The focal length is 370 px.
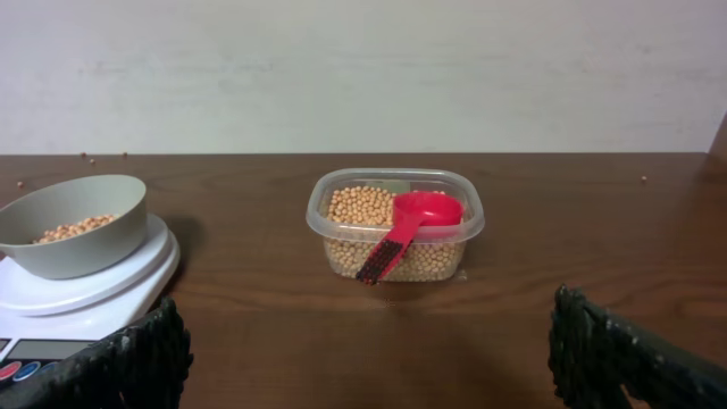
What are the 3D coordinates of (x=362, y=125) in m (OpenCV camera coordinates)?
(0.005, -0.126, 0.607)

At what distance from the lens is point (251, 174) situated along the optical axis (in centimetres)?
56.2

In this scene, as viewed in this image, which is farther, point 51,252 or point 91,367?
point 51,252

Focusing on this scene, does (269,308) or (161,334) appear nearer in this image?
(161,334)

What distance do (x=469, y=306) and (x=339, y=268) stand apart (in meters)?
0.123

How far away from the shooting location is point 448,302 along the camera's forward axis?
32.7cm

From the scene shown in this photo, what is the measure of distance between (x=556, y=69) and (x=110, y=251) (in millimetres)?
622

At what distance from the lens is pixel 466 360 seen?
0.277 metres

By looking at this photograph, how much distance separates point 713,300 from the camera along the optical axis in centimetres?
32.0

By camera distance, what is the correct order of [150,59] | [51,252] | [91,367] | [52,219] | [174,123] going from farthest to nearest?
[174,123]
[150,59]
[52,219]
[51,252]
[91,367]

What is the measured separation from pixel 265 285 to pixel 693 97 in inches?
27.89

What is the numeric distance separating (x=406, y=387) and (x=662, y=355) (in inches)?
8.79

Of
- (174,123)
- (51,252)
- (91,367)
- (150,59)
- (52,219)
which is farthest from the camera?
(174,123)

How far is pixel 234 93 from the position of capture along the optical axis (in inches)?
22.92

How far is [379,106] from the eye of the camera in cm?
59.2

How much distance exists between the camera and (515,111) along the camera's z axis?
0.596 meters

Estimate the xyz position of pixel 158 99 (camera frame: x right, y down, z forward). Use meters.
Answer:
(-0.323, -0.165, 0.587)

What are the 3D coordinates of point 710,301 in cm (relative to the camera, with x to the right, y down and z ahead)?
(30.5, 8.6, 31.9)

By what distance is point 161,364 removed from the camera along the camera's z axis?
0.079m

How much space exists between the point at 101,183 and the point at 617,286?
0.508 meters

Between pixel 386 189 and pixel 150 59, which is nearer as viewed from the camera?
pixel 386 189

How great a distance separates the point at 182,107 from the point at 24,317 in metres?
0.389

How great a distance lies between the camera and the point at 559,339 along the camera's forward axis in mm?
91
